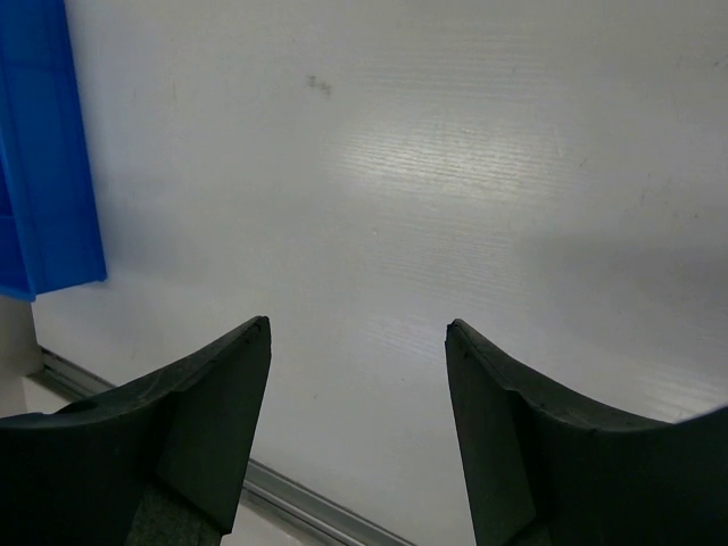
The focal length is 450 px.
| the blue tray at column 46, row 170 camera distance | 49.0 centimeters |
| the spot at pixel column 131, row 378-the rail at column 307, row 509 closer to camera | the rail at column 307, row 509 |
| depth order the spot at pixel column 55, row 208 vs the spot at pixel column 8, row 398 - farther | the spot at pixel column 8, row 398 |
